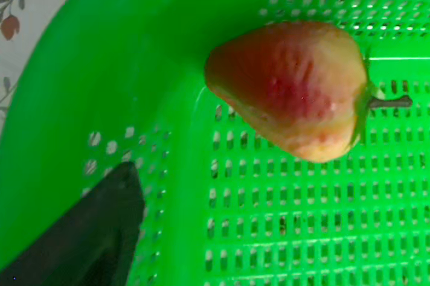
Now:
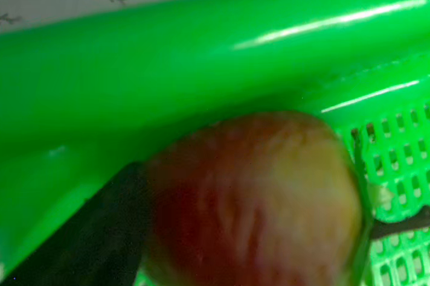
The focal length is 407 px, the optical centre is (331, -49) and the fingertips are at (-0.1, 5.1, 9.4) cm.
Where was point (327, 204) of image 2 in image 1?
[347, 68]
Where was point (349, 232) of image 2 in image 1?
[358, 87]
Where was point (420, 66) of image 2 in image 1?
out of view
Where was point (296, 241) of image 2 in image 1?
[329, 81]
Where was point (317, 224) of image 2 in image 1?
[341, 76]
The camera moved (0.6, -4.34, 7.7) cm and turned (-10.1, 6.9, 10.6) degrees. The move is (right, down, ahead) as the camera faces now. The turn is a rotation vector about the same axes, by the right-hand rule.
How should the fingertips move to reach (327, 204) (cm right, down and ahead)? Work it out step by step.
Match in image 1: (347, 68)
Lens distortion: small
With the camera's turn undone = (347, 68) rotated by (10.1, -6.9, -10.6) degrees = (312, -7)
Disparity in y = -7 − 204 = -211 px
Pixels from centre = -7 − (-49) = 42 px
Depth = (focal length × move down − pixels from centre × move ahead) ÷ disparity = (407 × (-4.34) − 42 × 7.7) ÷ (-211) = (-1766.38 − 323.4) ÷ (-211) = -2089.78 ÷ (-211) = 9.9 cm
Right of the camera ≈ -0.1 cm
Down from the camera ≈ 5.8 cm
From the fingertips = (right, down, depth) − fingertips = (-0.1, 5.8, 9.9) − (-0.1, 5.1, 9.4) = (0.0, 0.7, 0.5) cm
Between the fingers? yes
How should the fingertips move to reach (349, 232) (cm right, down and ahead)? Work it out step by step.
Match in image 1: (358, 87)
Lens distortion: small
With the camera's turn undone = (358, 87) rotated by (10.1, -6.9, -10.6) degrees = (326, 8)
Disparity in y = 8 − 232 = -224 px
Pixels from centre = 8 − (-49) = 57 px
Depth = (focal length × move down − pixels from centre × move ahead) ÷ disparity = (407 × (-4.34) − 57 × 7.7) ÷ (-224) = (-1766.38 − 438.9) ÷ (-224) = -2205.28 ÷ (-224) = 9.8 cm
Right of the camera ≈ 0.5 cm
Down from the camera ≈ 6.4 cm
From the fingertips = (right, down, depth) − fingertips = (0.5, 6.4, 9.8) − (-0.1, 5.1, 9.4) = (0.6, 1.3, 0.4) cm
Between the fingers? maybe
